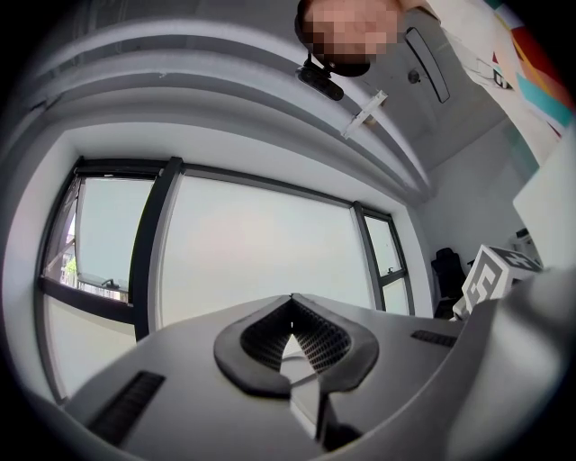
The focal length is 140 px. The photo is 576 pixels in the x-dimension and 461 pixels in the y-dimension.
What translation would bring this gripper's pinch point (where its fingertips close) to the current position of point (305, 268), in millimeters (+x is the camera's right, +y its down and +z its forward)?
(106, 211, 778)

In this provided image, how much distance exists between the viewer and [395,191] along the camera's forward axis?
1.539 m

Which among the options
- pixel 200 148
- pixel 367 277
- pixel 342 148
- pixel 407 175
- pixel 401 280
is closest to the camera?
pixel 200 148

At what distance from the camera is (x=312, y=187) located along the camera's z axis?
1123 millimetres

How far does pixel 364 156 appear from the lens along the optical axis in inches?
41.90

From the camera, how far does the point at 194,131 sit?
529 mm

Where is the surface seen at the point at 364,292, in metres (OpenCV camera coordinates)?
(0.685, 0.564, 1.063)

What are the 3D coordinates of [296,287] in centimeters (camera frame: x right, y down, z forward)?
(4.9, 36.4, 80.8)

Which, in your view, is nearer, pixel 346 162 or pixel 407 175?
pixel 346 162

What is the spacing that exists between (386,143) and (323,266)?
120.6 centimetres

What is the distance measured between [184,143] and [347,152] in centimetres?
120.2

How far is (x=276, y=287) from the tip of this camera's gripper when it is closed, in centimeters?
70.9

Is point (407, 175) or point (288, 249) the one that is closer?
point (288, 249)

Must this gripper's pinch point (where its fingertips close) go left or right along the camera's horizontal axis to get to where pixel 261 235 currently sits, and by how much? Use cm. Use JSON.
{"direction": "left", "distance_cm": 17.8}

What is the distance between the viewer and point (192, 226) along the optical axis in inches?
26.02

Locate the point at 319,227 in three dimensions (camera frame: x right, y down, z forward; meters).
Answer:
(0.247, -0.018, 1.086)

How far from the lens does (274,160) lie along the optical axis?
810 millimetres

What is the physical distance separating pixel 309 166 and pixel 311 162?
0.037 metres

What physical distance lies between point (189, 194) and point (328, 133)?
1.039 m

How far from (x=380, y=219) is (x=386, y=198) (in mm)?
350

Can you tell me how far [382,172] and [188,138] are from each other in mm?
1737

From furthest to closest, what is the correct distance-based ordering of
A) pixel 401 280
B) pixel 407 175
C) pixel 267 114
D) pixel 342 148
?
pixel 401 280 → pixel 407 175 → pixel 342 148 → pixel 267 114

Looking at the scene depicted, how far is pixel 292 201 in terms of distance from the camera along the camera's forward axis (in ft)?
3.493

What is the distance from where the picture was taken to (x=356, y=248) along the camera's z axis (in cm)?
121.5

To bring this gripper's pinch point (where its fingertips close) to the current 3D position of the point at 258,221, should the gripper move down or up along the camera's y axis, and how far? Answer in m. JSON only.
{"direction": "up", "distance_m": 0.108}

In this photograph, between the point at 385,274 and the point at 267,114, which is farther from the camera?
the point at 385,274

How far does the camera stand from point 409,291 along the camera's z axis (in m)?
1.354
